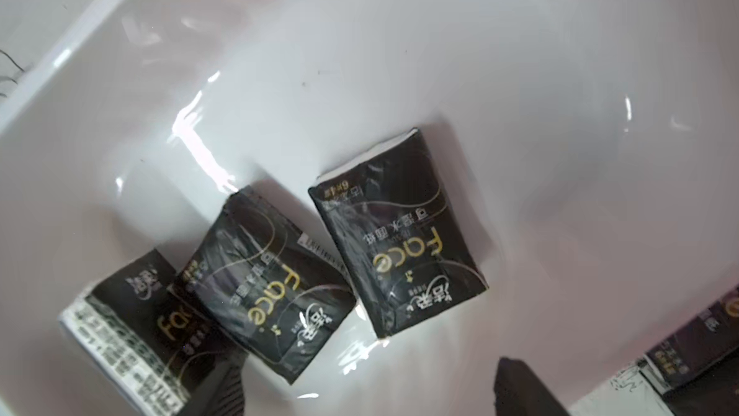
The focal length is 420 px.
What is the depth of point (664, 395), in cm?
16.5
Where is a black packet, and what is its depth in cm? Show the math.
Position in the image: (381, 201)
Endpoints: (361, 155), (437, 314)
Size in pixels = sqrt((437 - 361)^2 + (314 - 155)^2) = 176 px
Real size ≈ 6.4 cm
Depth = focal length * real size / size in pixels = 420 * 6.4 / 176 = 15.3 cm
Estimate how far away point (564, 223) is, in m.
0.177
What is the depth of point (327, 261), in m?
0.173
